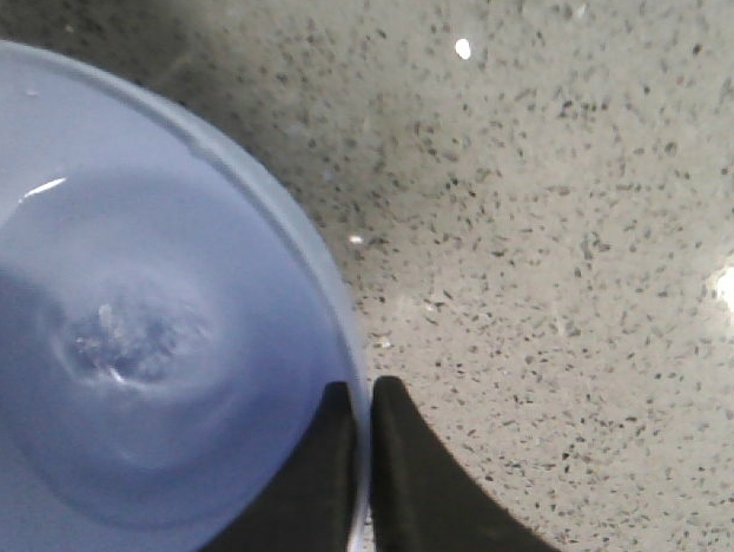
farther item, the surface at <371, 432> vs the light-blue bowl at <129, 315>: the light-blue bowl at <129, 315>
camera distance the surface at <243, 111> minus the surface at <473, 539>: 109 mm
the surface at <674, 242> to the light-blue bowl at <129, 315> straight line: 154 mm
